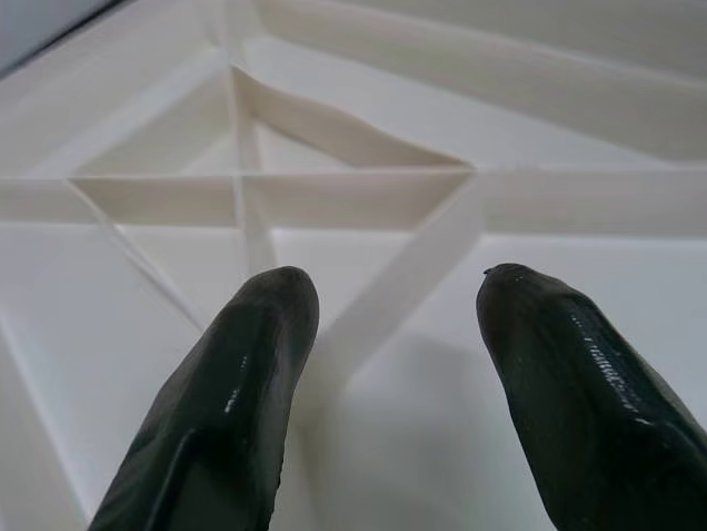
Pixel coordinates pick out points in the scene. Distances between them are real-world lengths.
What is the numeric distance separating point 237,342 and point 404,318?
0.08 meters

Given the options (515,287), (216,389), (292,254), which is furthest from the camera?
(292,254)

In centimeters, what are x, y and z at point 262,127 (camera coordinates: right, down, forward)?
(-4.0, -6.1, 20.2)

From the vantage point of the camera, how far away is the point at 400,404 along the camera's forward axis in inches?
4.63

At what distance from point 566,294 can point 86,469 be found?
0.444 ft

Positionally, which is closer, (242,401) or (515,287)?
(242,401)

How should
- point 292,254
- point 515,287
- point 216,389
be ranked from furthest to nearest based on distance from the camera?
point 292,254, point 515,287, point 216,389

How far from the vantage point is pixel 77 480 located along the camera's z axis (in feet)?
0.42

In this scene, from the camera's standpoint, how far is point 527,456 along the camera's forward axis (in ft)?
0.24

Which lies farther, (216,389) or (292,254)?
(292,254)

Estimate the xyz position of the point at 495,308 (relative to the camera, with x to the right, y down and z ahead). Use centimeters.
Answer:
(2.8, 0.9, 8.9)

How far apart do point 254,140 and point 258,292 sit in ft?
0.44

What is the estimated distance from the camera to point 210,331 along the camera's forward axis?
2.73 inches

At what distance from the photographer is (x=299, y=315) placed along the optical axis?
0.08m

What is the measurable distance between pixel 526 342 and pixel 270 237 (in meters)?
0.11

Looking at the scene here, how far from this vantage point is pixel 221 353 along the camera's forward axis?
0.06m

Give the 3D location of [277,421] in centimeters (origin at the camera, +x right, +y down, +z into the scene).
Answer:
(-1.1, 2.3, 6.8)

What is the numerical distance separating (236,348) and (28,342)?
13.6 centimetres

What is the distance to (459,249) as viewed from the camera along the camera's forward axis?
14.5cm

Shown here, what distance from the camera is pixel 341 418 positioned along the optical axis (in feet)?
0.40

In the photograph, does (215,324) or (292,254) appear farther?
(292,254)

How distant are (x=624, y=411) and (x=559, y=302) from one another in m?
0.02

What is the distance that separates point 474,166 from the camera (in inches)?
6.08
